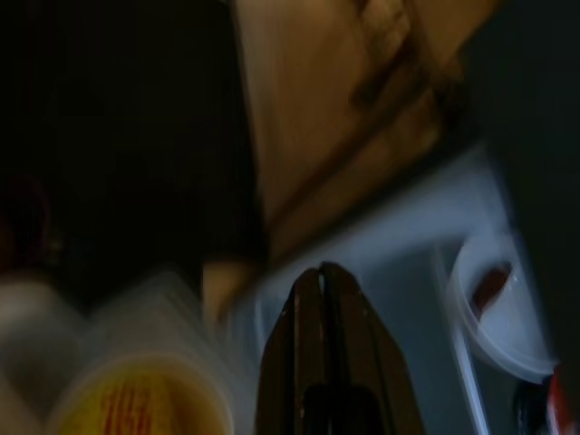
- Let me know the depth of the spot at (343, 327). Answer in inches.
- 3.0 inches
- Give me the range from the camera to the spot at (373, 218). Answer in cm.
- 35.3 centimetres
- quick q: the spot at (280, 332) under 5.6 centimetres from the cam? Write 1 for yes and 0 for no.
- 0
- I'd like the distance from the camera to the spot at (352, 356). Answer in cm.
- 7.0 centimetres
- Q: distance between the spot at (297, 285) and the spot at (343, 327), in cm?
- 2.0 centimetres
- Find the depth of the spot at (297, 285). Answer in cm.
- 9.3 centimetres
